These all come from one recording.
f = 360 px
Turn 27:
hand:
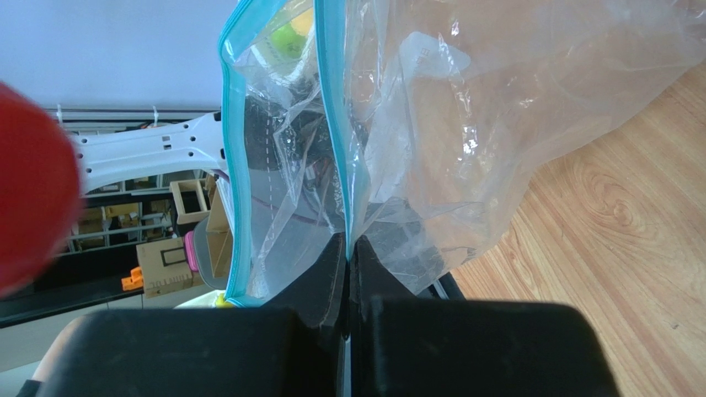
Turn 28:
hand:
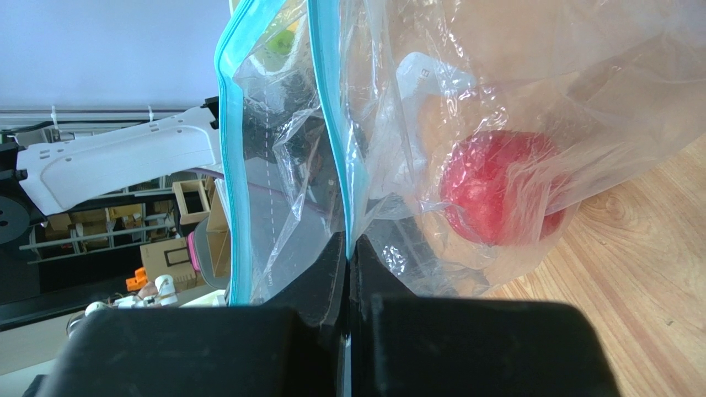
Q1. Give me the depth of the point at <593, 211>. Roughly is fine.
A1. 25 cm

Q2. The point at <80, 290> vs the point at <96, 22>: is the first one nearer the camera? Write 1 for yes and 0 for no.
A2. 0

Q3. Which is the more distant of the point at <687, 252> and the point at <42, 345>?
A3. the point at <42, 345>

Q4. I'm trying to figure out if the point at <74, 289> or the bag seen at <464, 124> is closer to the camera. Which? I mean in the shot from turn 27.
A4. the bag seen at <464, 124>

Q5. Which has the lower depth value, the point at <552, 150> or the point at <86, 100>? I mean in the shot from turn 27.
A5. the point at <552, 150>

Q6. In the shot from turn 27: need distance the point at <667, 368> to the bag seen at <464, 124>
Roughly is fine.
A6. 21 cm

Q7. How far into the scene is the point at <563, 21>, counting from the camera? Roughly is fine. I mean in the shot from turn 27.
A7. 23 cm

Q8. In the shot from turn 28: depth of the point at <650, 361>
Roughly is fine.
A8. 23 cm

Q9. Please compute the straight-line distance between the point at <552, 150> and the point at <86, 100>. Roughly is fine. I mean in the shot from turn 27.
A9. 76 cm

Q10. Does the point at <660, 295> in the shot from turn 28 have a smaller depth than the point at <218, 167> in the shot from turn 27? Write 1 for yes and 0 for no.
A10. 1

